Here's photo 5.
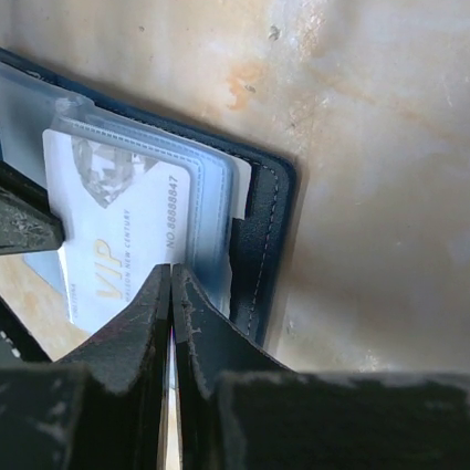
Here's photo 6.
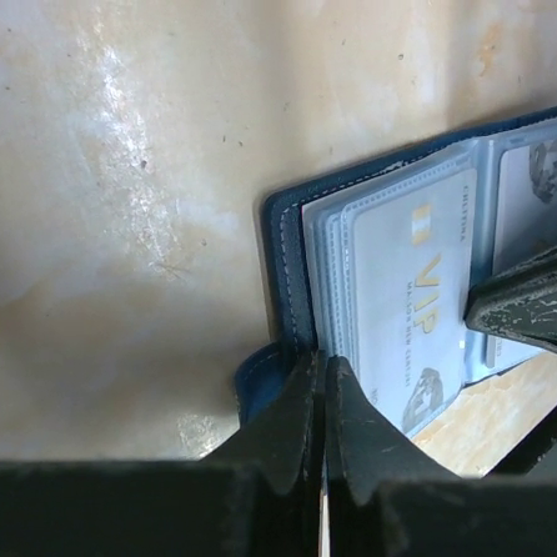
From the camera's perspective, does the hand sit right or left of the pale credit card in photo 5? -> Right.
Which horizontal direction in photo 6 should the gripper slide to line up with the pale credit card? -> Right.
